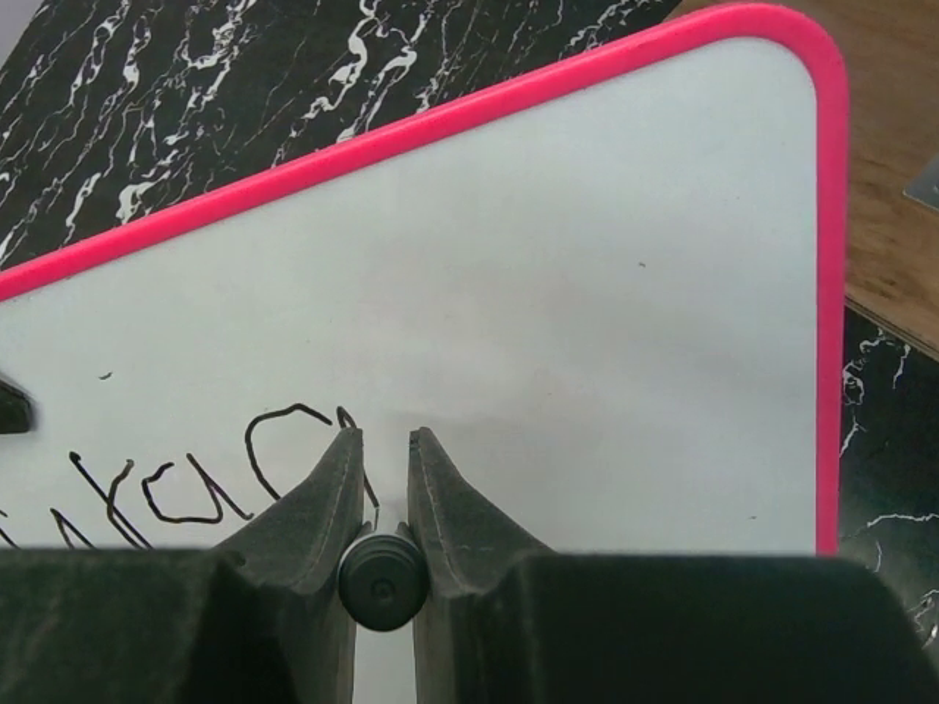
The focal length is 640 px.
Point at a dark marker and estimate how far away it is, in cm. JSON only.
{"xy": [383, 581], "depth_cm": 9.6}
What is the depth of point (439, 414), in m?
0.17
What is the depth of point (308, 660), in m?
0.05
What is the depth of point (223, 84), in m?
0.52
